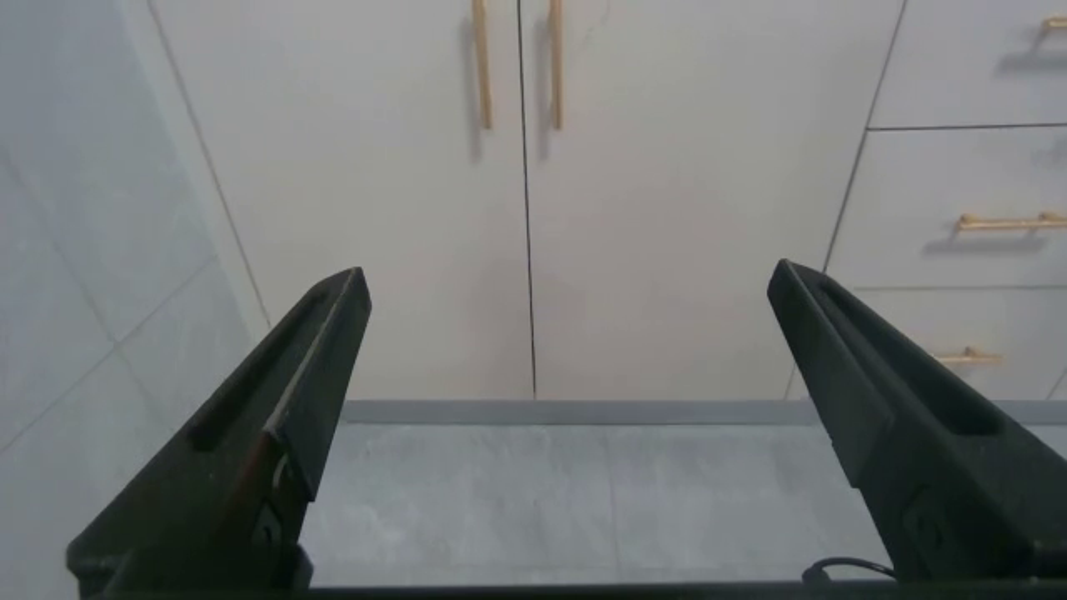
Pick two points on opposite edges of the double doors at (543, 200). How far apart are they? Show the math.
True size ≈ 81.4 cm
Edge pixels: (225, 200), (841, 200)
Size in the image = 841 - 225 = 616 px
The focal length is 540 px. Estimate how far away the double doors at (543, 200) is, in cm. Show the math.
Distance = focal length × true size / size in the image = 540 × 81.4 / 616 = 71.4 cm
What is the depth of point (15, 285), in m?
0.491
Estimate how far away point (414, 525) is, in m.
0.881
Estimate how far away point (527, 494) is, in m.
0.918
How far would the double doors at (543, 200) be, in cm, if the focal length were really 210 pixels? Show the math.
Distance = focal length × true size / size in the image = 210 × 81.4 / 616 = 27.8 cm
